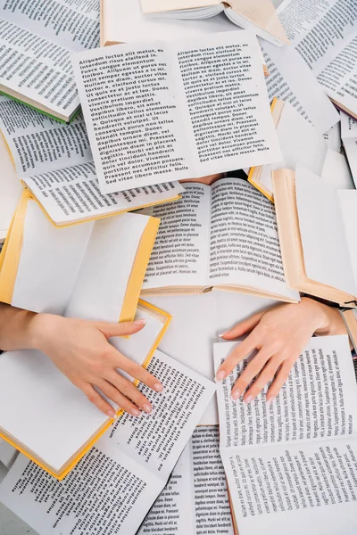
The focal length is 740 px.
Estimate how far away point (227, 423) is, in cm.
105.8
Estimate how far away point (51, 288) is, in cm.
101.3
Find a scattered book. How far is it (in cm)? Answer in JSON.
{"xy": [176, 109], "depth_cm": 100.8}
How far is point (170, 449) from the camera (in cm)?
104.3
